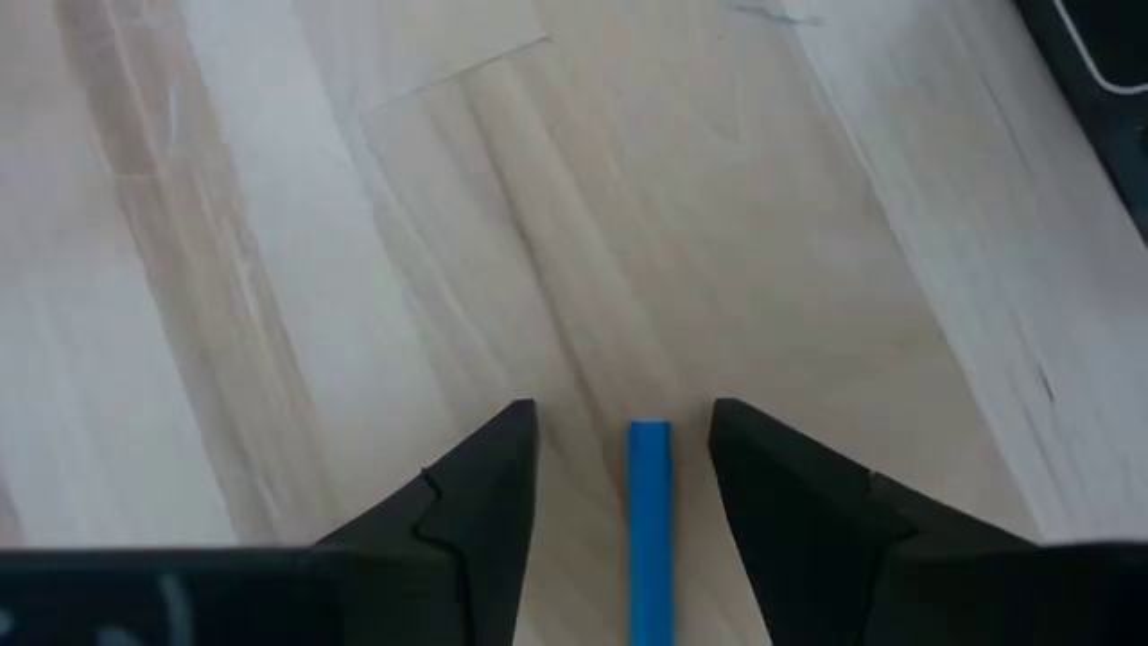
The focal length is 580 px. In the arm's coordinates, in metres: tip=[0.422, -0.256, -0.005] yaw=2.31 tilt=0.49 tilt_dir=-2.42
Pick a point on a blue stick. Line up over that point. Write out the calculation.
Blue stick: at (648, 528)
Where the gripper would land: (632, 429)
Error right in the image ≈ 0.002 m
Error up in the image ≈ -0.017 m
Image right, in the arm's axes = (cos(yaw), sin(yaw)) = (cos(2.31), sin(2.31)) = (-0.674, 0.739)
Image up, in the arm's axes = (-sin(yaw), cos(yaw)) = (-0.739, -0.674)
Move = error right · image right + error up · image up = 0.002 · (-0.674, 0.739) + (-0.017) · (-0.739, -0.674) = (0.011, 0.013) m
New position = tip + move = (0.422, -0.256) + (0.011, 0.013) = (0.433, -0.243) m
Length of the move = √(0.011² + 0.013²) = 0.017 m
Lined up before moving (within 0.02 m)? 0.017 < 0.02, so yes
